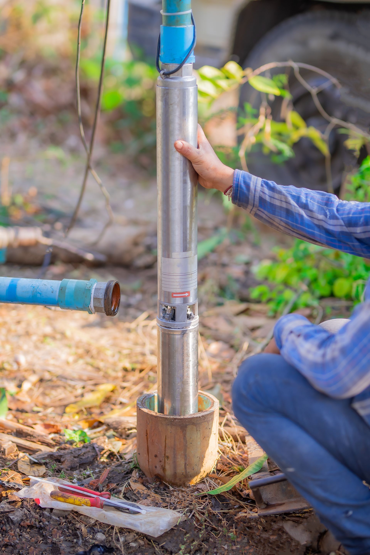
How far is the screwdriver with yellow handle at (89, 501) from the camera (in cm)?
181.9
